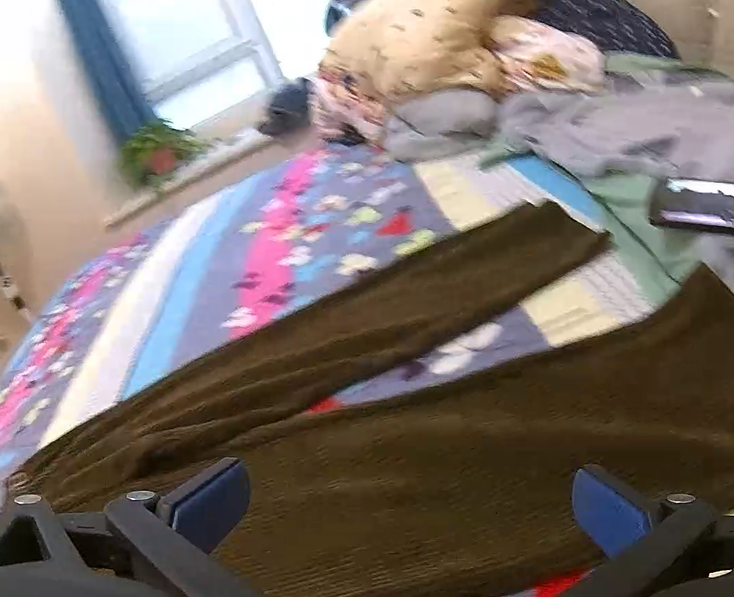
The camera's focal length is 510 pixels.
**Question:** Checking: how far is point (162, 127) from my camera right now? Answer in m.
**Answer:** about 2.370 m

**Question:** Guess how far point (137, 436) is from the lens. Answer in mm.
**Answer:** about 621 mm

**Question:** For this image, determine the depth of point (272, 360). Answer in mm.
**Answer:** about 656 mm

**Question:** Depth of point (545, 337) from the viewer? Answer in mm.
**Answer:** about 530 mm

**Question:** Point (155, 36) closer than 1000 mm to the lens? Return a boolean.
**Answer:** false

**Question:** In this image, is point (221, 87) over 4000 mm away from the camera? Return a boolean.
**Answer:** false

